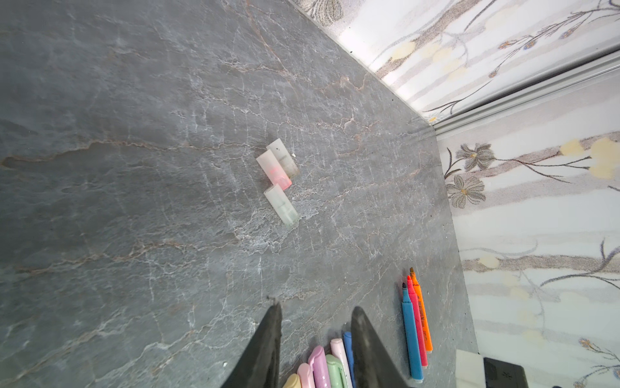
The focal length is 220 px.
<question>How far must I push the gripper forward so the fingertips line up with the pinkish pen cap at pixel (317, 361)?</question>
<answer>The approach depth from the fingertips to the pinkish pen cap at pixel (317, 361) is about 4.4 cm.</answer>
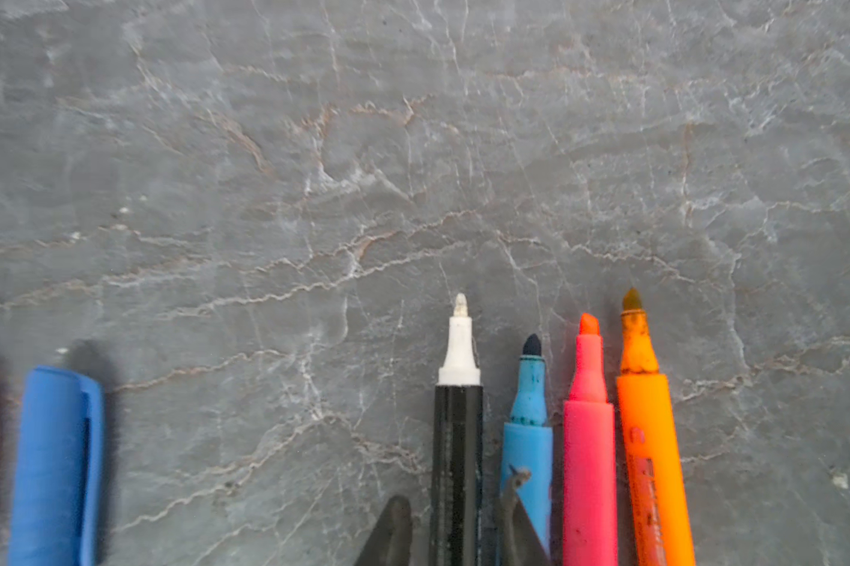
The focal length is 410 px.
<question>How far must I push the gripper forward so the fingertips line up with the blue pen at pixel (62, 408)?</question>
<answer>The approach depth from the fingertips to the blue pen at pixel (62, 408) is about 2.2 cm.</answer>
